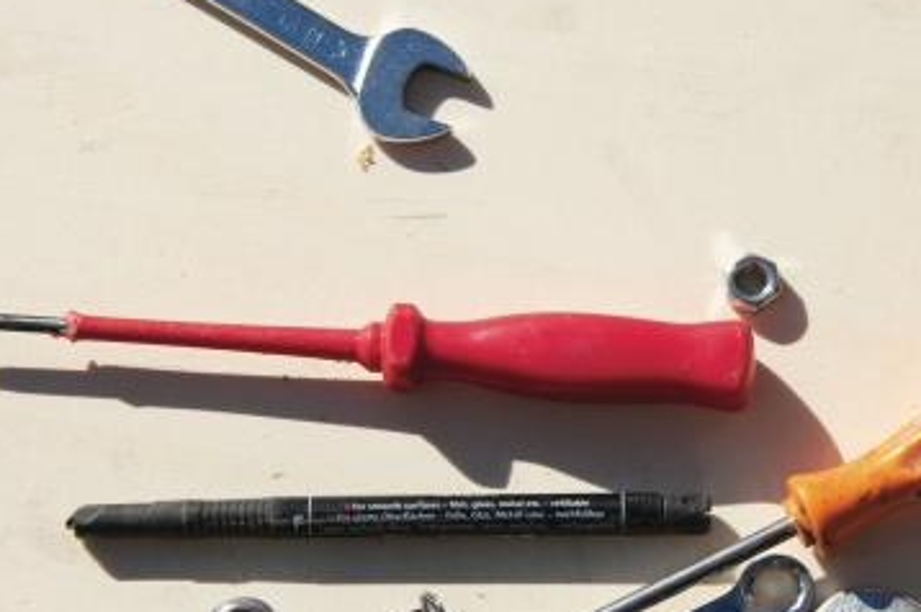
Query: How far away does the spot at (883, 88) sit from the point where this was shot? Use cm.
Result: Roughly 65.0 cm from the viewpoint.
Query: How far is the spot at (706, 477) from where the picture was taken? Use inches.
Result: 24.7 in from the camera.
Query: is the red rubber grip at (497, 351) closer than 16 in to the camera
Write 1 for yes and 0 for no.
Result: 0
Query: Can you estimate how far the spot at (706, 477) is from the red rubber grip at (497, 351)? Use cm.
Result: Around 5.7 cm.
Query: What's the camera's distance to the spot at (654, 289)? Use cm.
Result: It's 63.8 cm away.
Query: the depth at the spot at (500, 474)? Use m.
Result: Estimated at 0.627 m.
